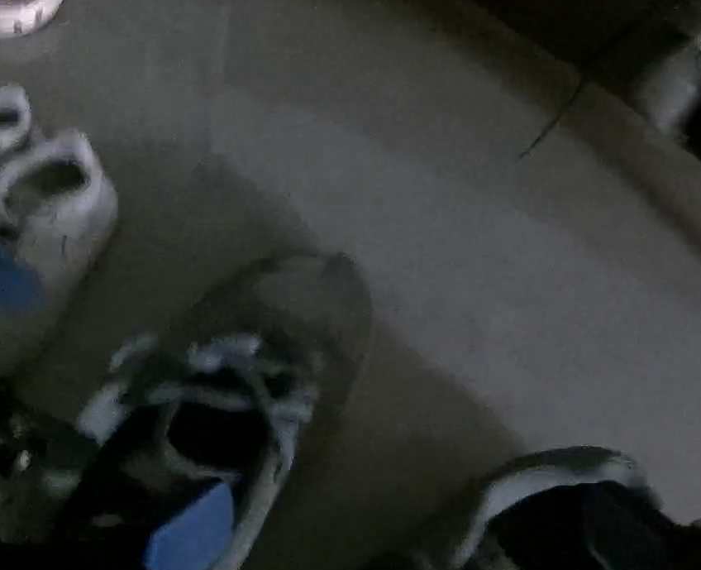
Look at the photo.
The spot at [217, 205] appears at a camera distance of 37.7 cm.
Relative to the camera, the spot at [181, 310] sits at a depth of 32.9 cm.
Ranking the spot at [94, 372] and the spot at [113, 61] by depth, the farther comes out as the spot at [113, 61].
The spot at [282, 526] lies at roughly 27.1 cm from the camera.
